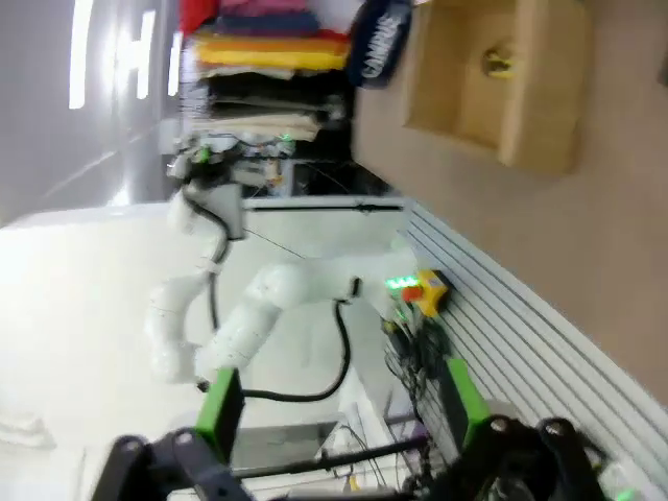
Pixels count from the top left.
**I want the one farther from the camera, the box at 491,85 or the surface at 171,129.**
the surface at 171,129

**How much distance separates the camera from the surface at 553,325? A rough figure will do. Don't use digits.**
fifty-one centimetres

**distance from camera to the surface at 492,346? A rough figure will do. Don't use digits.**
sixty-seven centimetres

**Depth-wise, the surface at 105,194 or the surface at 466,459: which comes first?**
the surface at 466,459

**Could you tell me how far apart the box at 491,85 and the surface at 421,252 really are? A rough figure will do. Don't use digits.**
fifty-three centimetres

